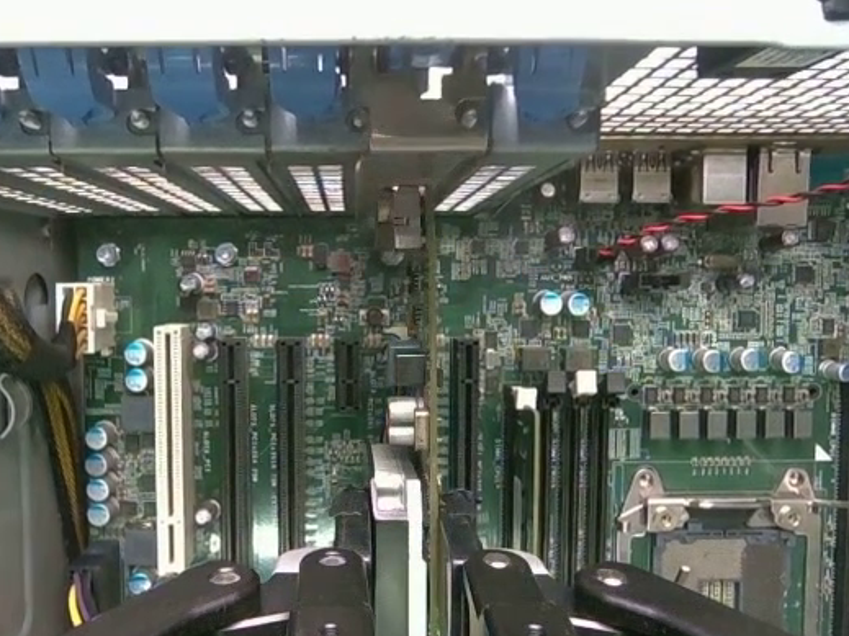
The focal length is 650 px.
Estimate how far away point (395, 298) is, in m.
0.231
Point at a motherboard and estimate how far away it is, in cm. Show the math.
Position in the image: (643, 371)
Opposite edges: (86, 363), (841, 420)
Apparent span = sqrt((841 - 86)^2 + (420 - 363)^2) = 757 px
Real span ≈ 27.7 cm
Depth = focal length * real span / apparent span = 650 * 27.7 / 757 = 23.8 cm
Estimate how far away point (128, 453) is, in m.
0.231
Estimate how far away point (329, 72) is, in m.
0.110
